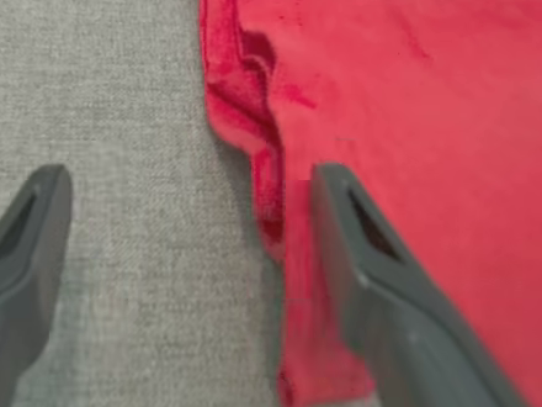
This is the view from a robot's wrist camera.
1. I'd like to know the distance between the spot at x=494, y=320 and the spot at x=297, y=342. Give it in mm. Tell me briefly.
The estimated distance from the spot at x=297, y=342 to the spot at x=494, y=320 is 40 mm.
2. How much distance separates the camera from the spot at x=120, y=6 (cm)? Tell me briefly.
Looking through the camera, the spot at x=120, y=6 is about 16.3 cm away.
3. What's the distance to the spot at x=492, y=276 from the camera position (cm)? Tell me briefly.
In camera coordinates, the spot at x=492, y=276 has a depth of 13.1 cm.
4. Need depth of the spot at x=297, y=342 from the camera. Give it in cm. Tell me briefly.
Looking through the camera, the spot at x=297, y=342 is about 11.7 cm away.
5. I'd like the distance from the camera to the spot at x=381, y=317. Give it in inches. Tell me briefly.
Relative to the camera, the spot at x=381, y=317 sits at a depth of 3.2 in.
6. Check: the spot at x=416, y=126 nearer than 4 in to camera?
No.
